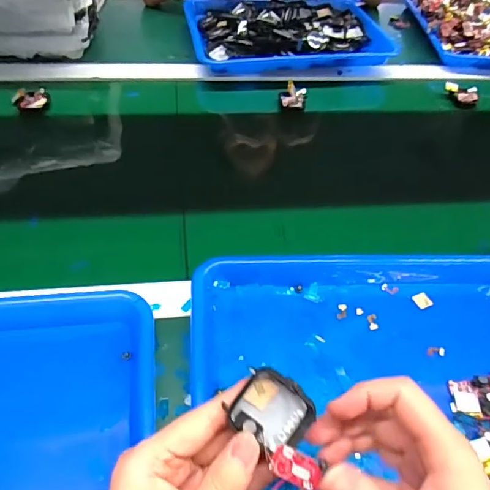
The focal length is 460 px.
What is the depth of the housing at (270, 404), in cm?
24.8
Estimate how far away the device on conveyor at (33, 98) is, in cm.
64.5
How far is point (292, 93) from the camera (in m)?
0.673
